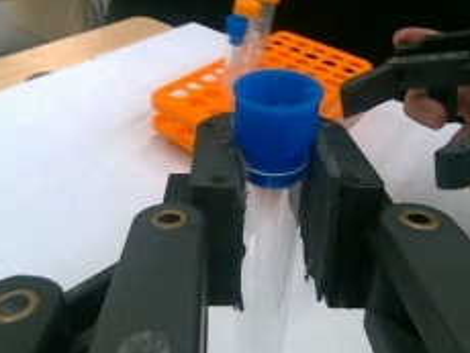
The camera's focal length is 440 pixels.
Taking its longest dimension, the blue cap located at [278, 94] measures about 27 millimeters.
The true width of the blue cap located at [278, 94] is 17 millimeters.
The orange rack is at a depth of 384 millimeters.
